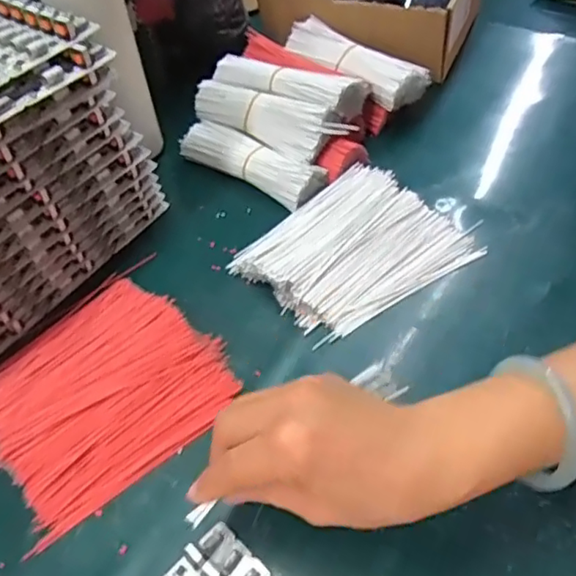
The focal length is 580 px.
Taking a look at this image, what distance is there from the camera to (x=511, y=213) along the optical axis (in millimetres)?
494

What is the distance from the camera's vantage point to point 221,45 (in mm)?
635

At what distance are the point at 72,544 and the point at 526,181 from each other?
46.0cm

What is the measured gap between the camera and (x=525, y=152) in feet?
1.78

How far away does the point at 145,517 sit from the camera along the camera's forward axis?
14.10 inches

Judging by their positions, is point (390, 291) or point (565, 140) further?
point (565, 140)

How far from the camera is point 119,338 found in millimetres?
422

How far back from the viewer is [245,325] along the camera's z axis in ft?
1.45

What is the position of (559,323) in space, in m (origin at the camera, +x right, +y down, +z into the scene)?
(0.204, 0.027, 0.435)

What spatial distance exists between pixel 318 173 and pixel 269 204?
2.12 inches

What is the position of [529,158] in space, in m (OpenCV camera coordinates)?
(0.225, -0.121, 0.541)

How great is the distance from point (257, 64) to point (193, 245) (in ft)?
0.64

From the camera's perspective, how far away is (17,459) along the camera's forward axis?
365 mm

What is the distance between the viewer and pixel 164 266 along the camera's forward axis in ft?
1.59

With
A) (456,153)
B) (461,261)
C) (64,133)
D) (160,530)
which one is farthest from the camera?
(456,153)

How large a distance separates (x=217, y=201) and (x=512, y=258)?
262mm

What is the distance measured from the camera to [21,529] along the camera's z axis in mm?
354

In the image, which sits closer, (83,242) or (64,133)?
(64,133)

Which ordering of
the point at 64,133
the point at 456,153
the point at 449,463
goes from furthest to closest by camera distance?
the point at 456,153
the point at 64,133
the point at 449,463

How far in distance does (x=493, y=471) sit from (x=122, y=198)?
0.35m

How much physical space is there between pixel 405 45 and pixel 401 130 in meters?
0.10

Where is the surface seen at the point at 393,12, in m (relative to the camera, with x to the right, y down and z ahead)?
(0.104, -0.269, 0.568)
